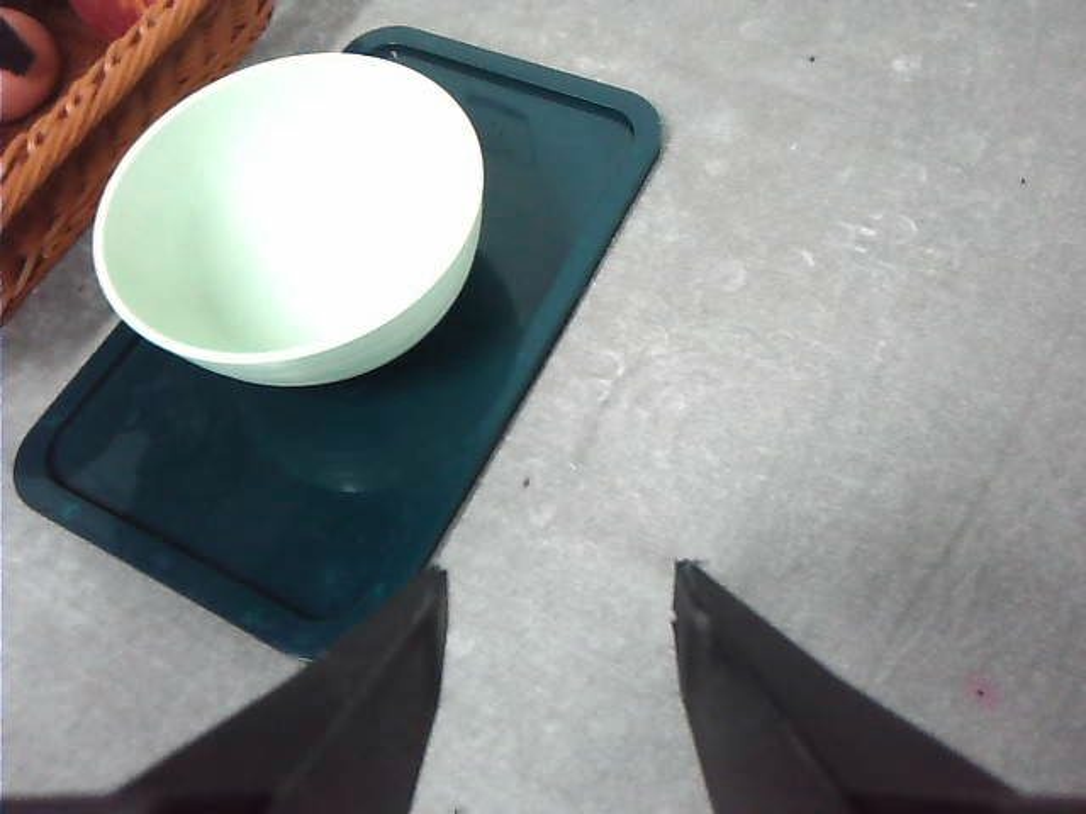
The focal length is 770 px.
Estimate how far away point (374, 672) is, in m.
0.089
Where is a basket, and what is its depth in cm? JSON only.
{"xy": [61, 153], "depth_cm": 28.8}
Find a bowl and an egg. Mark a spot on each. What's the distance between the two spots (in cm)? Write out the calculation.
Bowl: pixel (289, 221), depth ≈ 31.2 cm
Egg: pixel (24, 92), depth ≈ 34.3 cm
Difference across the image ≈ 14.6 cm
Depth difference = 34.3 − 31.2 = 3.1 cm
Straight-line distance = √(difference across the image² + depth difference²) = √(14.6² + 3.1²) = 14.9 cm
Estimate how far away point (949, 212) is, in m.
0.311
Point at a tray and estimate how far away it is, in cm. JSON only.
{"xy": [284, 507], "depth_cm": 27.7}
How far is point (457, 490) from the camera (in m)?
0.271
